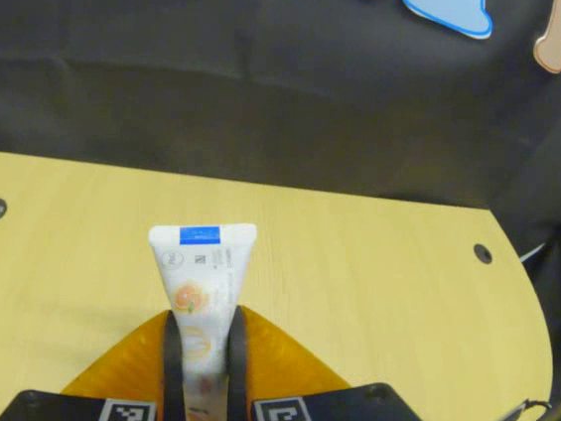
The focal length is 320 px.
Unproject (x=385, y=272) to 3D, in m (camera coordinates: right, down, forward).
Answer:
(0.167, 0.110, 0.471)

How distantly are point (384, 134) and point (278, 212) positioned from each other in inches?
9.85

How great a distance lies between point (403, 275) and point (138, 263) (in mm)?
392

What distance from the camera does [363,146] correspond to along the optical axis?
0.559 m

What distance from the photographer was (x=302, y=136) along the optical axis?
1.768ft

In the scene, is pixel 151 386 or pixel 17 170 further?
pixel 17 170

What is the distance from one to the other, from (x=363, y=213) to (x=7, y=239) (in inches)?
22.75

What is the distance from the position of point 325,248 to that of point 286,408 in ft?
1.345

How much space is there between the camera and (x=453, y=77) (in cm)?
44.8

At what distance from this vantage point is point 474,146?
1.842 feet

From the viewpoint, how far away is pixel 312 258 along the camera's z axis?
45.4 cm

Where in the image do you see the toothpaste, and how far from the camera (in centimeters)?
(202, 280), 11.0 centimeters

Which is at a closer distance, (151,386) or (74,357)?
(151,386)

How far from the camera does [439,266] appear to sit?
51.2cm

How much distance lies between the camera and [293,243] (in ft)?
1.533

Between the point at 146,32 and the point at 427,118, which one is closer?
the point at 146,32

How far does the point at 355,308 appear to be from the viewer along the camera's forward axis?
0.405m

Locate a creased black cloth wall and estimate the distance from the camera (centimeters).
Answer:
[163, 75], 43.8 centimeters

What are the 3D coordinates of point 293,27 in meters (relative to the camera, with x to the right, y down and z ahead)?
(0.035, -0.297, 0.393)
